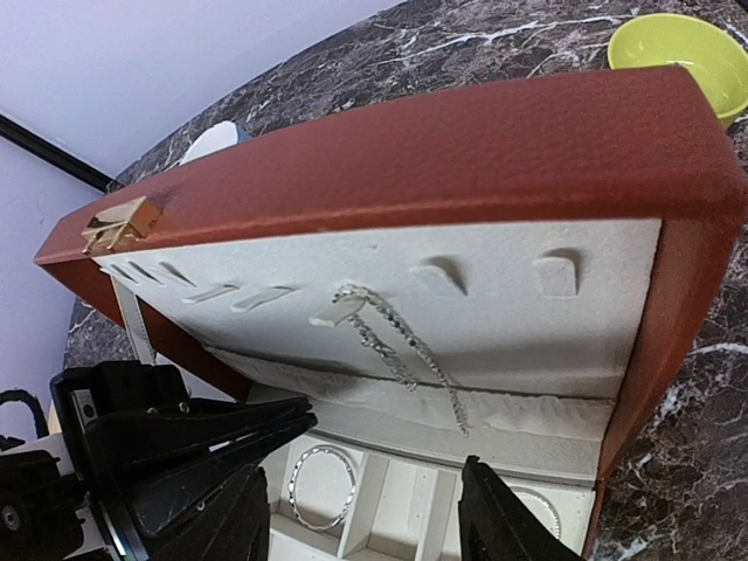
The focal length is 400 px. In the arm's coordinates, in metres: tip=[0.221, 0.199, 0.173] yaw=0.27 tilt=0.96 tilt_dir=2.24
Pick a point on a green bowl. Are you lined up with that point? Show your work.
Green bowl: at (656, 40)
Going straight down, the gripper lands at: (492, 455)
Gap right in the image ≈ 0.191 m
Gap up in the image ≈ 0.268 m
Image right, in the arm's axes = (cos(yaw), sin(yaw)) = (cos(0.27), sin(0.27)) = (0.964, 0.267)
Image up, in the arm's axes = (-sin(yaw), cos(yaw)) = (-0.267, 0.964)
Move = gap right · image right + gap up · image up = 0.191 · (0.964, 0.267) + 0.268 · (-0.267, 0.964) = (0.113, 0.309) m
New position = tip + move = (0.221, 0.199) + (0.113, 0.309) = (0.334, 0.508) m
Distance to move = √(0.113² + 0.309²) = 0.329 m
Lined up (within 0.02 m)? 0.329 ≥ 0.02, so no
